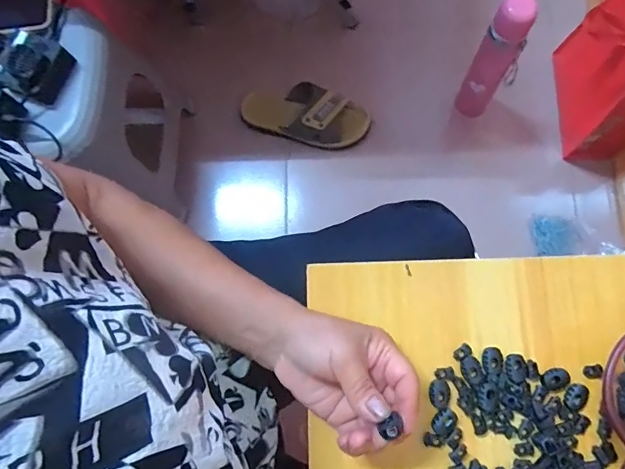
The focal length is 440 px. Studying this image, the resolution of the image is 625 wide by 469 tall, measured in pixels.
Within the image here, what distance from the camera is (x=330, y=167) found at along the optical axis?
93.8cm

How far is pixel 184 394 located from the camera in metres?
0.246

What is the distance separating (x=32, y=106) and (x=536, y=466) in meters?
0.751

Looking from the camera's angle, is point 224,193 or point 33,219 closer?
point 33,219

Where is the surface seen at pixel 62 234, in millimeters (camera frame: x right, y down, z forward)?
(-135, 1, 264)

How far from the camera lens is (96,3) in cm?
87.6

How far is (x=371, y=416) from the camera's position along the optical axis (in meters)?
0.290

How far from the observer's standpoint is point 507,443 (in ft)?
1.096

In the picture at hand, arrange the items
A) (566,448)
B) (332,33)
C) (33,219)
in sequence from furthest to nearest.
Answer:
(332,33) > (566,448) > (33,219)

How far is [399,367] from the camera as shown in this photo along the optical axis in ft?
1.034

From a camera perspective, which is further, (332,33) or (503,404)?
(332,33)

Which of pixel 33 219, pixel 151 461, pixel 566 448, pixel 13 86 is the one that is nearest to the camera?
pixel 151 461

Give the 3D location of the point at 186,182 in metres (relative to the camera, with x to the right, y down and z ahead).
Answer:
(-0.243, -0.101, 0.927)

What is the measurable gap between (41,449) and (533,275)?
0.347 metres

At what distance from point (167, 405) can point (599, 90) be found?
0.920 meters

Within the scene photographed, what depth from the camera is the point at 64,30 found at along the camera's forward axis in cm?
70.3

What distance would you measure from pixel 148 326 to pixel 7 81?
56.4cm

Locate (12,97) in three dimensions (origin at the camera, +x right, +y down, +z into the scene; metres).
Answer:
(-0.403, -0.185, 0.672)

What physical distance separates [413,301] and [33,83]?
593mm

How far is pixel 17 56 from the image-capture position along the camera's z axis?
0.669 m

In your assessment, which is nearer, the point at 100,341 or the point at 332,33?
the point at 100,341

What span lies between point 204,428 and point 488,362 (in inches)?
8.80

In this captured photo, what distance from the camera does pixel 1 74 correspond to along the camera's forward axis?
66.3 cm
